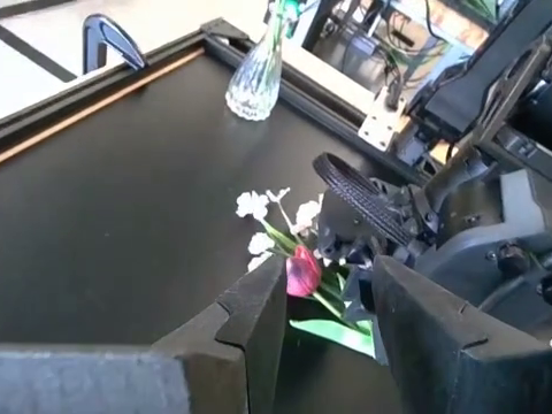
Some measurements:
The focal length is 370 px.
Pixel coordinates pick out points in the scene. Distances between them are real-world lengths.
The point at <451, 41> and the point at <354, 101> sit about 0.98 meters from each other.
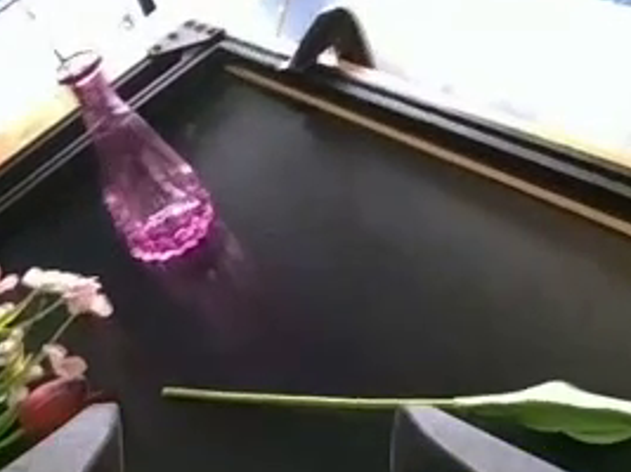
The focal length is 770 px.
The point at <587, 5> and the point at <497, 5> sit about 0.24 meters from each other.
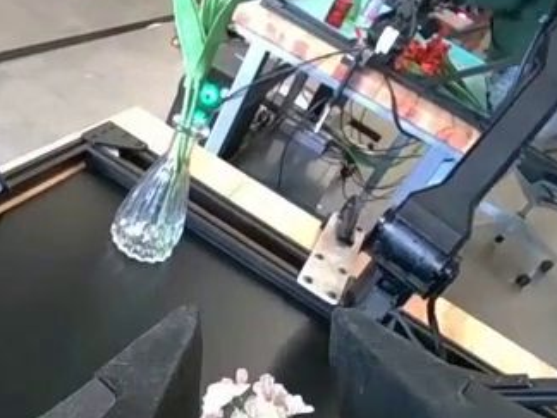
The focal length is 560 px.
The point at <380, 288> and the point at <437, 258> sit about 0.07 meters from each other.
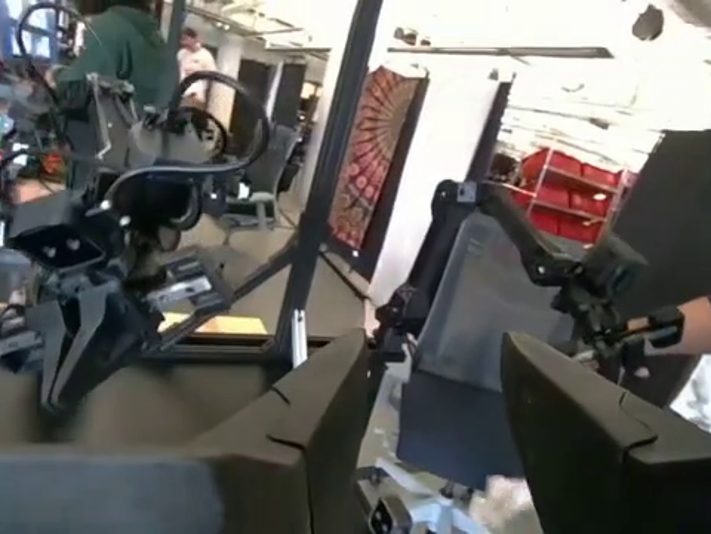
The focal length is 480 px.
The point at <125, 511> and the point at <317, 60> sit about 4.54 meters from each other.
